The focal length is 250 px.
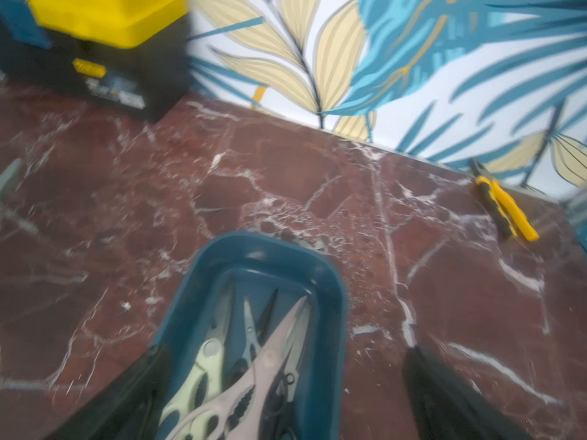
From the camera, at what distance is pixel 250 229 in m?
0.363

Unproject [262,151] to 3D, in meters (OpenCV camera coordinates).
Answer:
(-0.057, -0.119, 0.456)

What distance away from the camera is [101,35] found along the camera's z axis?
0.331 metres

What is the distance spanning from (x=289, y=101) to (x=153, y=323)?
17.74 inches

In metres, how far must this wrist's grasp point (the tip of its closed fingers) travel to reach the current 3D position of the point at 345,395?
0.224

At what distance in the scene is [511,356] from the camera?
32.0 centimetres

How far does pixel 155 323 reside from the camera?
0.916ft

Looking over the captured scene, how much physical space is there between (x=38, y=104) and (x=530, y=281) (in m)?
0.875

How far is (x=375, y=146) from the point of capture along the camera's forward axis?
544 mm

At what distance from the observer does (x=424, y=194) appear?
0.456 metres

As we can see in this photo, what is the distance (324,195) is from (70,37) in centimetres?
43.7

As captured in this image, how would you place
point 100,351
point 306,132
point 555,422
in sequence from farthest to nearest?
1. point 306,132
2. point 555,422
3. point 100,351

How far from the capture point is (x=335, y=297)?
0.273 m

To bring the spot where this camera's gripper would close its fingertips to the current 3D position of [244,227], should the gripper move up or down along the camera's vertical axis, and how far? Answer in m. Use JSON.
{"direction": "up", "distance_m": 0.039}

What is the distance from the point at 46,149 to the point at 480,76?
71.9 centimetres

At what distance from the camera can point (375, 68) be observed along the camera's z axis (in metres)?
0.445

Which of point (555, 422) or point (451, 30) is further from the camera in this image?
point (451, 30)

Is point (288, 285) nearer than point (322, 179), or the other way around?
point (288, 285)

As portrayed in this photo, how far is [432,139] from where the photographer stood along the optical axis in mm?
510

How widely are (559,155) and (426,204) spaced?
0.899 feet

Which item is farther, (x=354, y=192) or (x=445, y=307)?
(x=354, y=192)

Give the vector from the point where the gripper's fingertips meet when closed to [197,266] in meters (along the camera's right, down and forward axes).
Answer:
(-0.099, -0.005, 0.162)

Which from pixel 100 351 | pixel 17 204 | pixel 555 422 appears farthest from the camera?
pixel 17 204

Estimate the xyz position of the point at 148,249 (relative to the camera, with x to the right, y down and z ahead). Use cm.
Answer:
(-19.3, 3.6, 32.3)

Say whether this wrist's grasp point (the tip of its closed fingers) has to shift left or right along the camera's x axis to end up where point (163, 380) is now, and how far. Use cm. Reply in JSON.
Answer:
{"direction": "left", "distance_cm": 4.6}

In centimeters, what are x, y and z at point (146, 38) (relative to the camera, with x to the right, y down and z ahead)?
(-21.8, -25.1, 35.8)

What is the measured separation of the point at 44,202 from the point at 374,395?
1.593 ft
